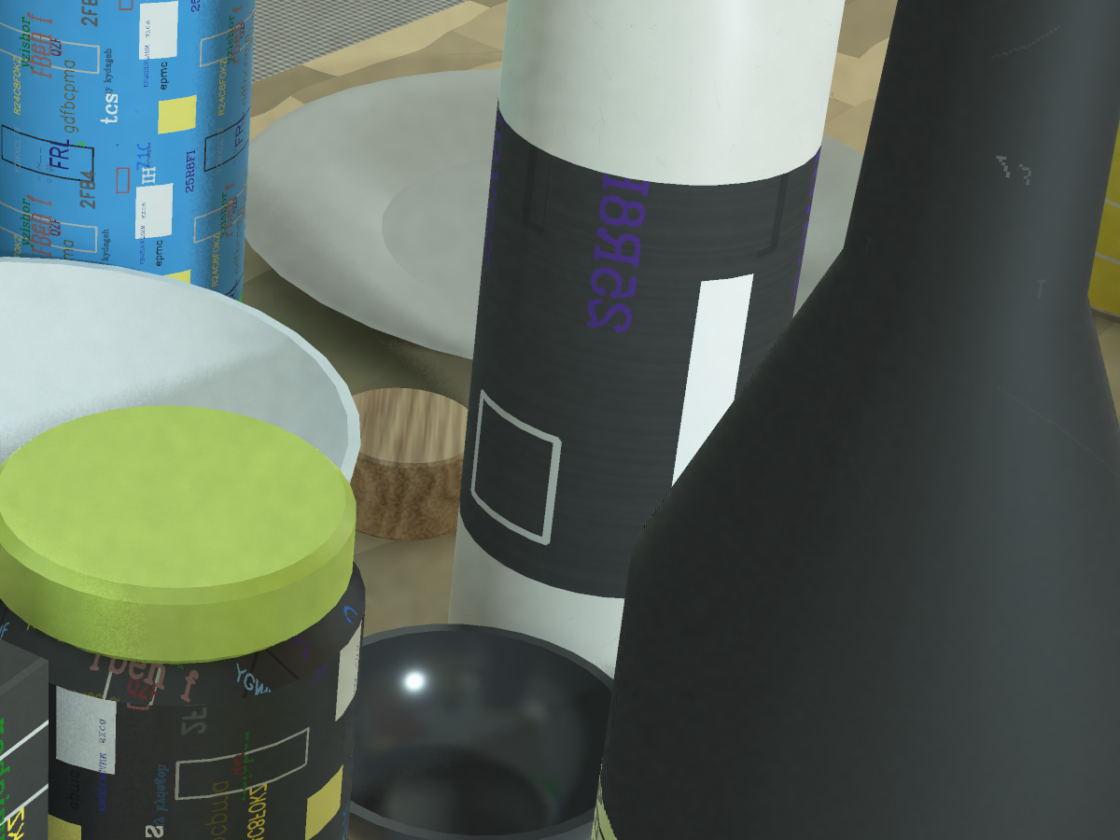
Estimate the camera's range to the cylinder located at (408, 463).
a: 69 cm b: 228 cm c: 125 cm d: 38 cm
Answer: a
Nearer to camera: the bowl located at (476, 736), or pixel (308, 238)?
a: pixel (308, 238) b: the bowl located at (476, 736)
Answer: b
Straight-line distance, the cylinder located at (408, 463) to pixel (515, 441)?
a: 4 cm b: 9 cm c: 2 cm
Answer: b
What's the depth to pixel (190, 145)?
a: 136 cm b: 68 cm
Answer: b
